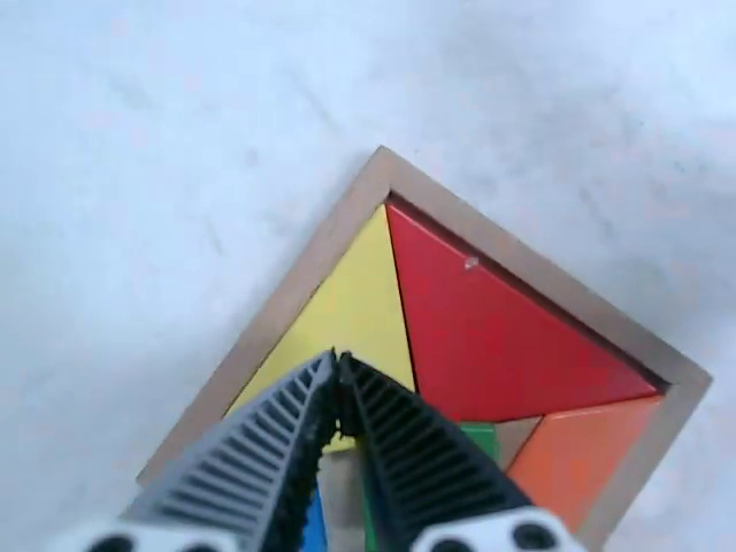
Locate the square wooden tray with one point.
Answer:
[319, 266]

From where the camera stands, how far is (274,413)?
0.105 metres

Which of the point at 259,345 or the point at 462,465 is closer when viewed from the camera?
the point at 462,465

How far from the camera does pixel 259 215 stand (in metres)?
0.164

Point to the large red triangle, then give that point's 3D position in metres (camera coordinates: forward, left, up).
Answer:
[496,332], at (0.153, -0.038, -0.017)

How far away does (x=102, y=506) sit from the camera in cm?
15.8

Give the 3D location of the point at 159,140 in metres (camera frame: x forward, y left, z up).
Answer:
(0.165, 0.066, 0.043)

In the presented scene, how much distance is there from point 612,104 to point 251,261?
0.125 m

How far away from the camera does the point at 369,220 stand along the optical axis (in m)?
0.155

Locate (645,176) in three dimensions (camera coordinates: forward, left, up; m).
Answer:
(0.164, -0.087, 0.031)

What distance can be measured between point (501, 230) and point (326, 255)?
5.3cm

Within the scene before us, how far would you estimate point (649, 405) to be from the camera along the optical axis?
0.500ft

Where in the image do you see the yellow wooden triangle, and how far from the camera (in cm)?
(352, 312), 15.4 cm

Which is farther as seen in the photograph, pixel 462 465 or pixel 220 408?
pixel 220 408

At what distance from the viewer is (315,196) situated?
0.164 meters

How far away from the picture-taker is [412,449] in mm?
95

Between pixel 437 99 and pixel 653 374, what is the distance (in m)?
0.106

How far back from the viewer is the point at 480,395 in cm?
15.2

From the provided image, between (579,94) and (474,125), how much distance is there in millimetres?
35
